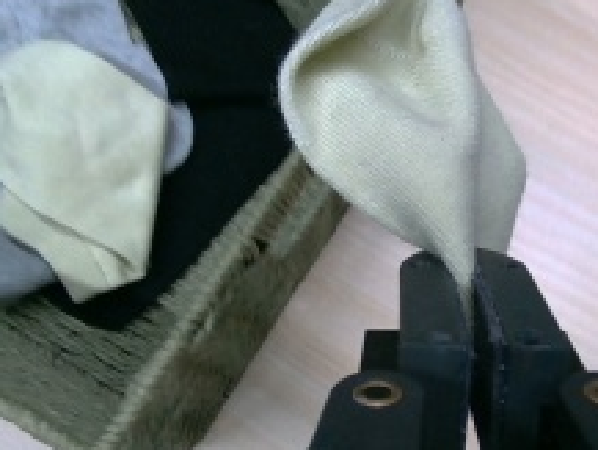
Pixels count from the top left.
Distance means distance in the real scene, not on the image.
1. How much is the distance from the point at (458, 282) to the point at (486, 34)? A rough figure will do. Tell me briefly.
Around 11 in, point to point.
2. What is the distance between the point at (39, 321) and the point at (202, 332), measured point to point? A rough figure will do. Tell me briefly.
Just about 6 in.
3. closer to camera: the point at (486, 34) or the point at (290, 222)? Tell me briefly.
The point at (290, 222) sits closer.
4. Which of these is closer to the viewer: the point at (202, 332) or the point at (458, 282)? Tell me briefly.
Should be the point at (458, 282).
5. What depth would a depth sensor at the camera report for the point at (39, 321)? A rough figure will do. Tell me briefly.
It's roughly 13 in from the lens.
6. From where this photo was taken, how far away is the point at (533, 437)? A rough figure will do. Tell me briefly.
Close to 3 in.
7. The point at (533, 437) from the point at (290, 222), distance? A rough figure will do. Tell me briefly.
That's roughly 6 in.
8. How far does the point at (547, 53) lie from the point of view of this shot? A rough figure will do. Tell me briefly.
The camera is 13 in from the point at (547, 53).
